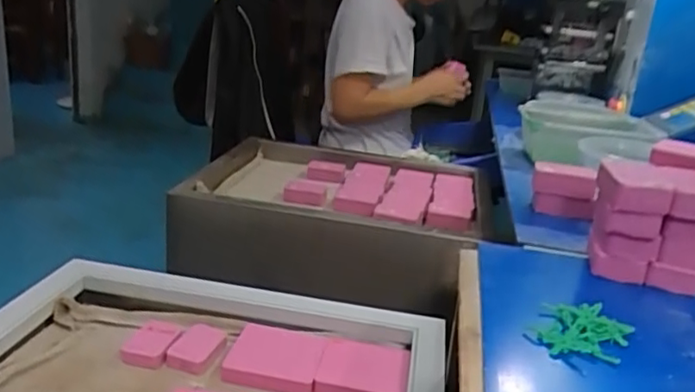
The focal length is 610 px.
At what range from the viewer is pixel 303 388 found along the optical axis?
2.169 ft

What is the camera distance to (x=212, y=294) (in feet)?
2.563

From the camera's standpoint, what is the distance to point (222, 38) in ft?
4.171

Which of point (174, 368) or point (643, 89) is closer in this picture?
point (174, 368)

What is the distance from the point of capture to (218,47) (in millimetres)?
1308

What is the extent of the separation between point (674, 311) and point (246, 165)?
0.839 meters

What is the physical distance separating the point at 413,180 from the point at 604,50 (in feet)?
1.700

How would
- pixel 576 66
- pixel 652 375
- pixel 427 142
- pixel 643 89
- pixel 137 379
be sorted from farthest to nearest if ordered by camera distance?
pixel 427 142
pixel 576 66
pixel 643 89
pixel 137 379
pixel 652 375

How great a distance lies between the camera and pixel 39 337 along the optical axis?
27.41 inches

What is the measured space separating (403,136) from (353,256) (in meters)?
0.528

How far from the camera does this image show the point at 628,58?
49.10 inches

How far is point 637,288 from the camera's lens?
0.550 metres

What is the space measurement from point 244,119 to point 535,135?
25.45 inches

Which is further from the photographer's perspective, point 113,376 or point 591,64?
point 591,64

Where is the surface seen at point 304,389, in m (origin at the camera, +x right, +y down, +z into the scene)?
(-0.046, 0.210, 0.661)

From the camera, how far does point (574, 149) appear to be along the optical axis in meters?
0.830

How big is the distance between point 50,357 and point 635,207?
2.015 feet

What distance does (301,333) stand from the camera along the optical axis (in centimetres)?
74.7

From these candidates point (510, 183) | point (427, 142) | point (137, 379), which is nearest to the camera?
point (137, 379)

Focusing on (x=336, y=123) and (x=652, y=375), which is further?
(x=336, y=123)

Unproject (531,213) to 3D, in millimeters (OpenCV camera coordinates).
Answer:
(222, 21, 735)

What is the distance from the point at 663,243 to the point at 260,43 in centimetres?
95.1

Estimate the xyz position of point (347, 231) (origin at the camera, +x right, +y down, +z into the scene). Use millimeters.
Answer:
(-1, 52, 889)
